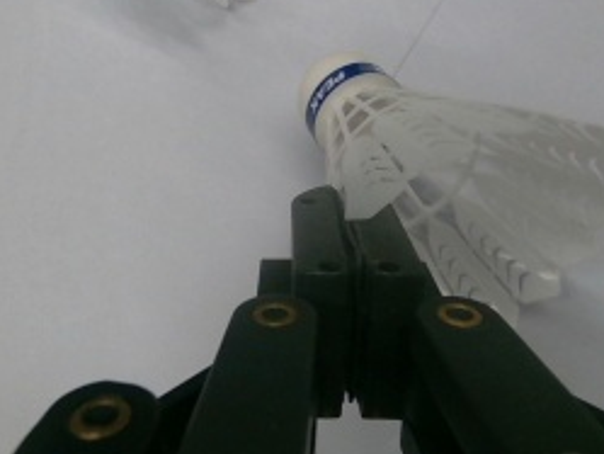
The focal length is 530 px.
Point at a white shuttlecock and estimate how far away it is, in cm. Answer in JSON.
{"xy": [462, 183], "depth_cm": 11.1}
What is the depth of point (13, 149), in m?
0.182
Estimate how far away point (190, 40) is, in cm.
18.1
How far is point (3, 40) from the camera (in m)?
0.202
